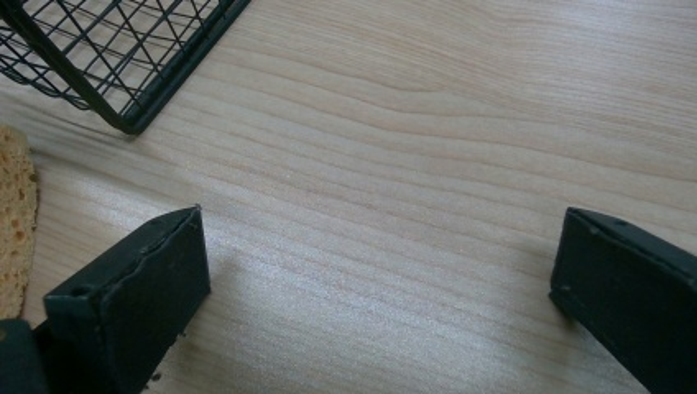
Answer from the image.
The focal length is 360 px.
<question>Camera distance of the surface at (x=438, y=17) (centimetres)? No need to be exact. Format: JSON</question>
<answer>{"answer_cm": 14}</answer>
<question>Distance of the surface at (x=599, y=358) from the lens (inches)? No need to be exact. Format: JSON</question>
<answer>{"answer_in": 3}</answer>
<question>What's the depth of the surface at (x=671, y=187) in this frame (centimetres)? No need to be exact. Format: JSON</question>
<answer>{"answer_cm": 11}</answer>
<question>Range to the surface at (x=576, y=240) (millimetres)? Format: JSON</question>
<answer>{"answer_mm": 76}</answer>
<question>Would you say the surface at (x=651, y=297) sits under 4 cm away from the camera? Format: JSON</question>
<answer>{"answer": false}</answer>
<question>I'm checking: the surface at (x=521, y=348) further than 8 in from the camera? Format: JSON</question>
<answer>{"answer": false}</answer>
